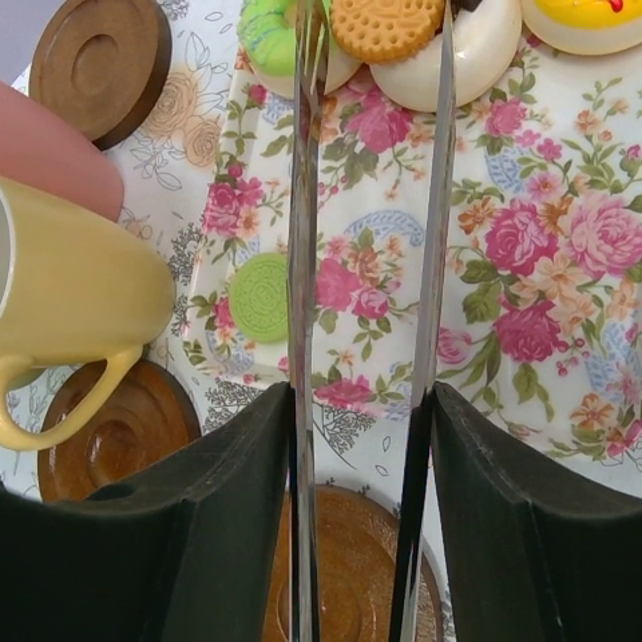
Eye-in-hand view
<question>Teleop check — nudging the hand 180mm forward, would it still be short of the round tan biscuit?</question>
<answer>no</answer>
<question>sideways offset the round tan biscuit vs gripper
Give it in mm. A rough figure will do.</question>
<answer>right 5mm</answer>
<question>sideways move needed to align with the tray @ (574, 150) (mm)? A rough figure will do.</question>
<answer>right 88mm</answer>
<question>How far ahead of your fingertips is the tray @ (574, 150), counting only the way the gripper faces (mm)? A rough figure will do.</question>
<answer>approximately 115mm</answer>
